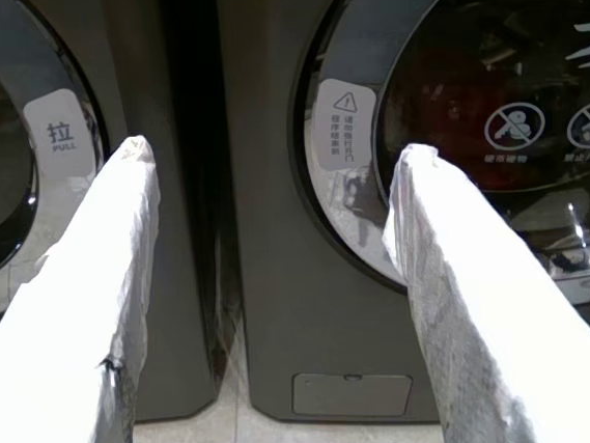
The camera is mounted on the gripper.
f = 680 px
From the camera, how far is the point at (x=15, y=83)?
approximately 60.0 cm

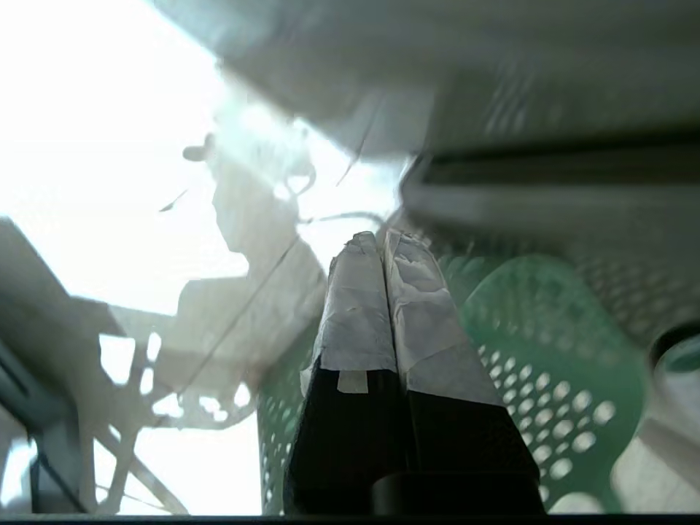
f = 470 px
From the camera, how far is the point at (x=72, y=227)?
approximately 57.2 cm

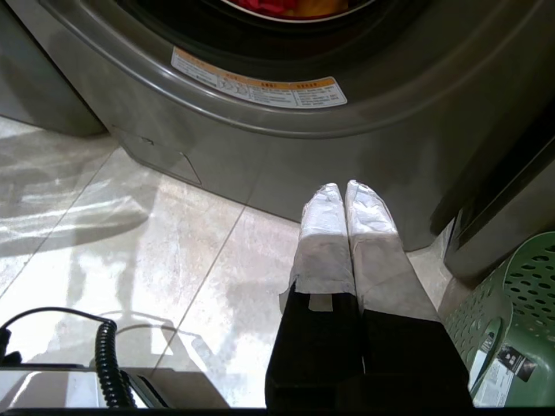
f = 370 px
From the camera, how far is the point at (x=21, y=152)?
approximately 90.1 cm

